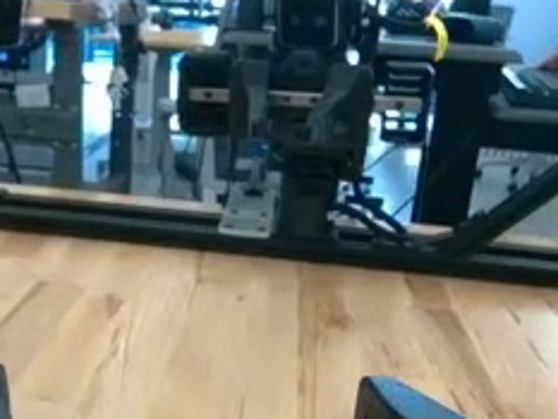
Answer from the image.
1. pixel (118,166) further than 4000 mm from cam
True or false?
False
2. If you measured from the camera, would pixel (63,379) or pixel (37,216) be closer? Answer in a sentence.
Comparing how far pixel (63,379) and pixel (37,216) are from the camera, the nearer is pixel (63,379).
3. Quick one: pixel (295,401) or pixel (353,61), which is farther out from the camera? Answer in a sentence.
Of pixel (353,61) and pixel (295,401), the more distant from the viewpoint is pixel (353,61).
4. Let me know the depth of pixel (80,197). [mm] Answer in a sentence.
From the lens, pixel (80,197) is about 860 mm away.
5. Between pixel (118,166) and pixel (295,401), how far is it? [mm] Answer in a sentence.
The segment joining pixel (295,401) and pixel (118,166) has a length of 2406 mm.
